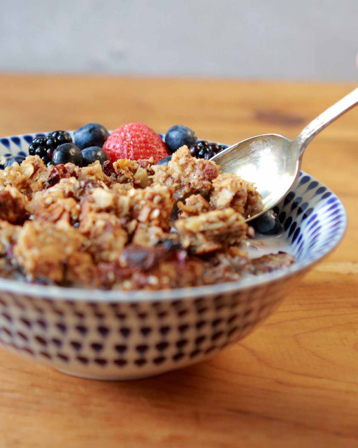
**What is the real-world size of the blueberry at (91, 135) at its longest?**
1.7 cm

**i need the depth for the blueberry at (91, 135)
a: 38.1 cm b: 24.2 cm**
a: 38.1 cm

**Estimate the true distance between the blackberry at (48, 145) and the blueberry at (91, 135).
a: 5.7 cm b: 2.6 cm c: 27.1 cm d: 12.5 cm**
b: 2.6 cm

